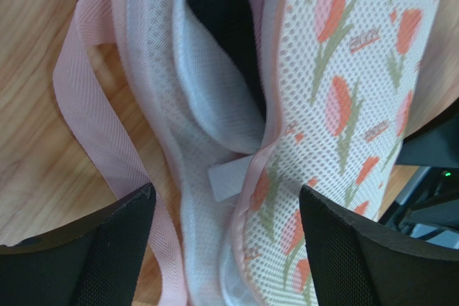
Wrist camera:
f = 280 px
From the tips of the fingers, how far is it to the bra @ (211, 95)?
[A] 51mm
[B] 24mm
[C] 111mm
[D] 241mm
[A] 51mm
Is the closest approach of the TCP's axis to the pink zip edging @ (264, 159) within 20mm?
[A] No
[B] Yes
[A] No
